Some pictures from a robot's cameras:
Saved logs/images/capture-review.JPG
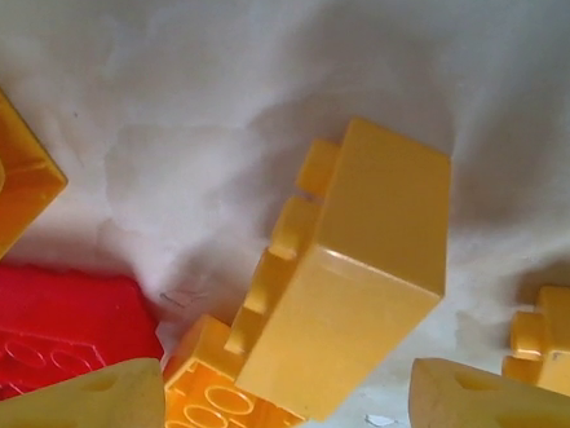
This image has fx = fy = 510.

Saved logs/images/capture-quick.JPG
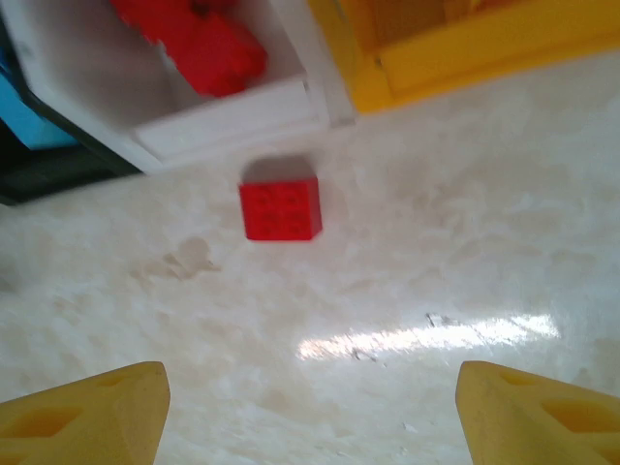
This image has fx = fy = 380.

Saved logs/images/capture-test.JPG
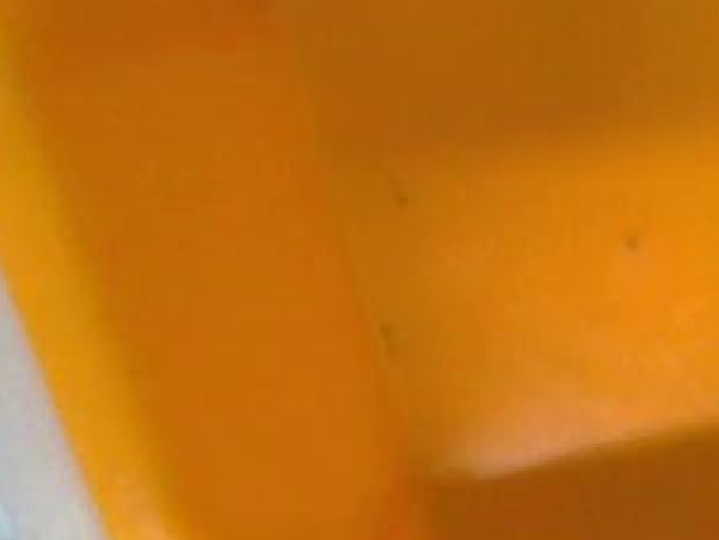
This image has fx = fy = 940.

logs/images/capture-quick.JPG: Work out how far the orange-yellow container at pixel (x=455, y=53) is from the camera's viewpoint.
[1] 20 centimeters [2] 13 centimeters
[2] 13 centimeters
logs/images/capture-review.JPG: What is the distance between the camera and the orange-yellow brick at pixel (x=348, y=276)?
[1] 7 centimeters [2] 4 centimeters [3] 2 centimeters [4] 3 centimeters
[1] 7 centimeters
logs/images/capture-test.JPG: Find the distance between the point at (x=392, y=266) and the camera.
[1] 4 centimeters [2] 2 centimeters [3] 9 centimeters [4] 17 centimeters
[4] 17 centimeters
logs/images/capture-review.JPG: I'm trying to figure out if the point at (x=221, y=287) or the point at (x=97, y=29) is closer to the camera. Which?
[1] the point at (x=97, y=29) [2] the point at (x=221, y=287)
[1] the point at (x=97, y=29)
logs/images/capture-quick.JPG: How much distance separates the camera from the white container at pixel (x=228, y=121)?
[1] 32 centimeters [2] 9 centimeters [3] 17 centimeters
[3] 17 centimeters
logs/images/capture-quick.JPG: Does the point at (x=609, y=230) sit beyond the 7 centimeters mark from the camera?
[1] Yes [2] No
[1] Yes
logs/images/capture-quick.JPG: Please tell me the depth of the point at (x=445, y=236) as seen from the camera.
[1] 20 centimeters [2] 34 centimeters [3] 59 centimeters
[1] 20 centimeters
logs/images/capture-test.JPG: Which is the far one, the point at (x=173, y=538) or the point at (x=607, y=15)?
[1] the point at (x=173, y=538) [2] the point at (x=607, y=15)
[2] the point at (x=607, y=15)
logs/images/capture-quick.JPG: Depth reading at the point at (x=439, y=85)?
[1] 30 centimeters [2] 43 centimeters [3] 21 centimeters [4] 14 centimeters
[4] 14 centimeters
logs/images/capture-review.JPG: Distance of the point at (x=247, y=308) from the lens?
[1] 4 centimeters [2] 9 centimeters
[2] 9 centimeters
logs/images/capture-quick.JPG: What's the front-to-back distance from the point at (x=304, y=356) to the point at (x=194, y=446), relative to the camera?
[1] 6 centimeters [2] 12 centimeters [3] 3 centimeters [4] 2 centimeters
[1] 6 centimeters
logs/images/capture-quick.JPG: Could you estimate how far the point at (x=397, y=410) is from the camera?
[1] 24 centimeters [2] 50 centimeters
[1] 24 centimeters
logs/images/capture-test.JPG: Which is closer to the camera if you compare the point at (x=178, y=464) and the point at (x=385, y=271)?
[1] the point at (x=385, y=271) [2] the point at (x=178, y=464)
[2] the point at (x=178, y=464)
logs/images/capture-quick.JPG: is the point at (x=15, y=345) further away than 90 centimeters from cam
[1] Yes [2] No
[2] No
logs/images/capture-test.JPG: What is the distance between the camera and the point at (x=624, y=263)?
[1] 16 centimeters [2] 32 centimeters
[1] 16 centimeters
